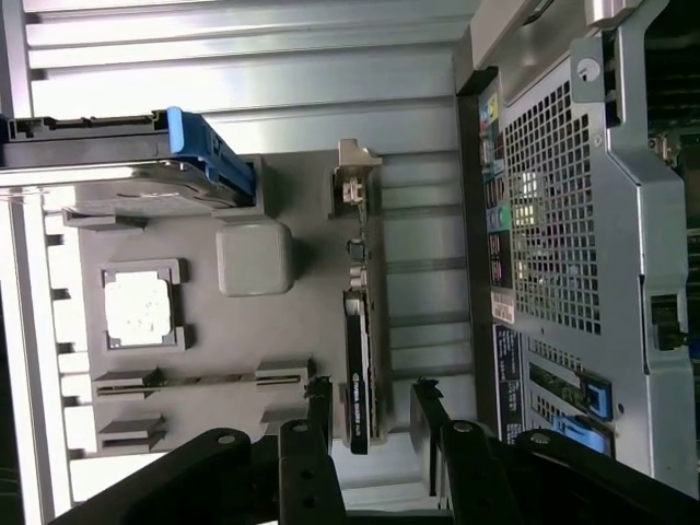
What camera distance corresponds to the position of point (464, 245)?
0.316 meters

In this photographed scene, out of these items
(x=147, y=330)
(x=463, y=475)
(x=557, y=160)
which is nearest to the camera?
(x=463, y=475)

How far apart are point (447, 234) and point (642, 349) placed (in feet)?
0.573

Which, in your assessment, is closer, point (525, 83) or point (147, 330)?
point (525, 83)

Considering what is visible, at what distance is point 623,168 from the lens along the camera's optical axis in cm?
15.7

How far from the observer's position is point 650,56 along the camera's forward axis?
11.66 inches

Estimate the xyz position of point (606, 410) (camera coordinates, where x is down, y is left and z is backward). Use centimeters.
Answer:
(5.8, -10.4, -17.3)

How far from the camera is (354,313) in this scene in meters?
0.238

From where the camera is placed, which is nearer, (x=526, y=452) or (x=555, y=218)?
(x=526, y=452)

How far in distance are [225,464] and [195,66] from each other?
11.86 inches

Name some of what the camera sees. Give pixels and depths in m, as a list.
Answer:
- grey post (254, 257): 0.169 m
- gpu (358, 362): 0.238 m

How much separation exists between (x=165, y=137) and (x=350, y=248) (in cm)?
11.8

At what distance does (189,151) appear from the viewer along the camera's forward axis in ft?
0.504

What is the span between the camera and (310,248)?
1.019 feet

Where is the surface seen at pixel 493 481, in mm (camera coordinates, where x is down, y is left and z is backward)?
(41, -27, -81)

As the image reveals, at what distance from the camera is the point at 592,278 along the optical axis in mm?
180

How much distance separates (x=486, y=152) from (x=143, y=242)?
0.246 metres

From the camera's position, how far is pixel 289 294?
31.1 centimetres
